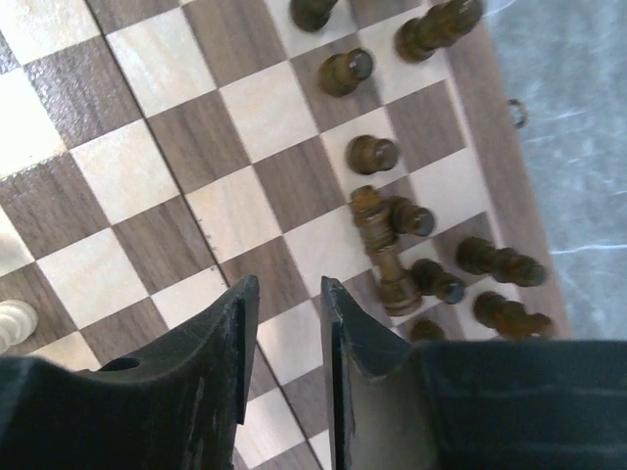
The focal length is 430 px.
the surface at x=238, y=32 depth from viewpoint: 6.2 inches
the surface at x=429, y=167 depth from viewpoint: 7.3 inches
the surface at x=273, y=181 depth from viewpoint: 6.7 inches
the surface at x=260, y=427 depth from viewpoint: 7.4 inches
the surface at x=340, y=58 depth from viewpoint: 5.9 inches
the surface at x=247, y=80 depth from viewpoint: 6.3 inches
